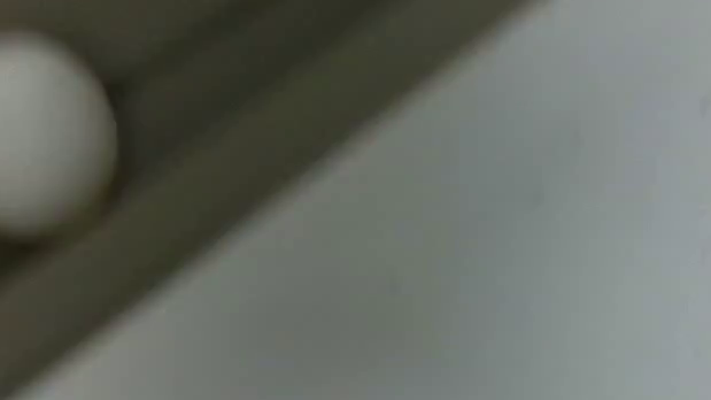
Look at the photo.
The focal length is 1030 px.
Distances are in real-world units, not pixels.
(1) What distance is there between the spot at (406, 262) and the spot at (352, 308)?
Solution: 0.018 m
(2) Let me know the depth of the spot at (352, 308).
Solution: 0.235 m
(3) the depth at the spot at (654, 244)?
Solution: 0.264 m
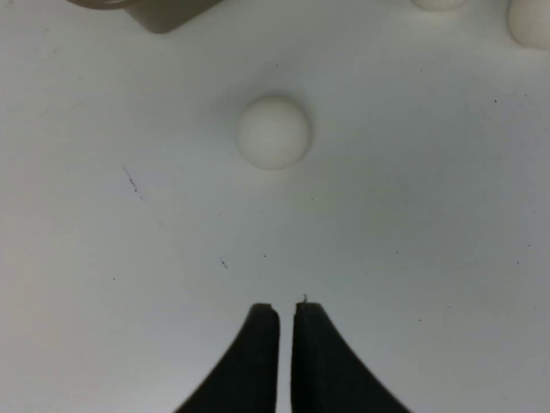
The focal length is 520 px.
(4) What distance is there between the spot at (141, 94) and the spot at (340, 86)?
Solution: 0.118 m
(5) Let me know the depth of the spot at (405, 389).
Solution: 0.276 m
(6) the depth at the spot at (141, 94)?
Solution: 0.308 m
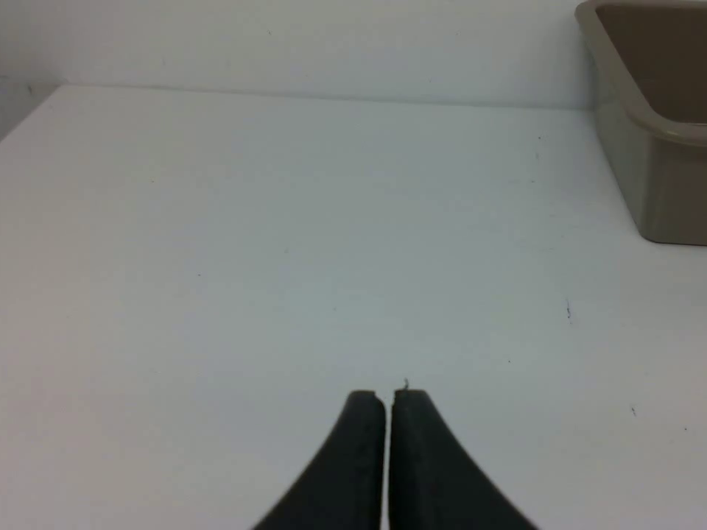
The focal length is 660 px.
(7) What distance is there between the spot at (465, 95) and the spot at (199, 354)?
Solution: 0.352 m
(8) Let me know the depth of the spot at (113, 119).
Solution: 0.526 m
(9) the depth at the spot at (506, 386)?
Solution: 0.318 m
